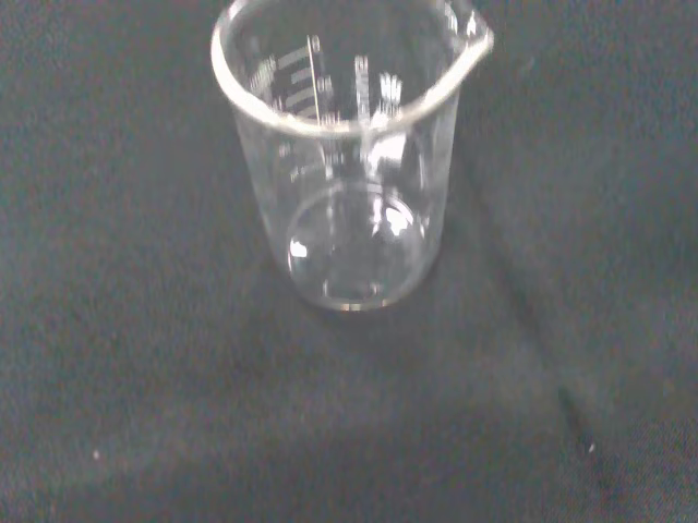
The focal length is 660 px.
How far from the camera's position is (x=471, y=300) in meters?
0.246

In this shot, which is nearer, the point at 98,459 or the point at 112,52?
the point at 98,459

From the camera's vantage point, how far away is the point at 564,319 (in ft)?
0.787

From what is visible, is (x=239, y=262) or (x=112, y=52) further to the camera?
(x=112, y=52)

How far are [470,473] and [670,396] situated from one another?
0.072 meters

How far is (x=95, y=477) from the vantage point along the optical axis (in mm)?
217

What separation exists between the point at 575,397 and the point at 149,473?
0.142 m

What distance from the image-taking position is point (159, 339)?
244mm

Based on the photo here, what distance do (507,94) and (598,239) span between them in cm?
8.5

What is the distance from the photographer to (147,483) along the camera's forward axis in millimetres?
215

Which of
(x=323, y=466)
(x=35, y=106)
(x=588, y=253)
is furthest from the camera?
(x=35, y=106)

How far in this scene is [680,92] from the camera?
0.984 ft

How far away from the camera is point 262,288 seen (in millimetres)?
254

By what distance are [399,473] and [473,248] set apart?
9.2 centimetres

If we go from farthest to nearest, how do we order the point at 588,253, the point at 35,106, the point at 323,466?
1. the point at 35,106
2. the point at 588,253
3. the point at 323,466

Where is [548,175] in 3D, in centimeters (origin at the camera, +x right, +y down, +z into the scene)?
(8.1, -3.6, 27.7)

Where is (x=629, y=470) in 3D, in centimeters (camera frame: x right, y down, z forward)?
(8.7, 6.6, 21.2)

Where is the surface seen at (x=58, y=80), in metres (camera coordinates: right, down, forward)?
(-0.141, -0.088, 0.323)

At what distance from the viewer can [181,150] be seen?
0.966ft

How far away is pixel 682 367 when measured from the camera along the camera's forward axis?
0.747 ft

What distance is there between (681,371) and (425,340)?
8.6 cm

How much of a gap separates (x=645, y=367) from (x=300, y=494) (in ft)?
0.403
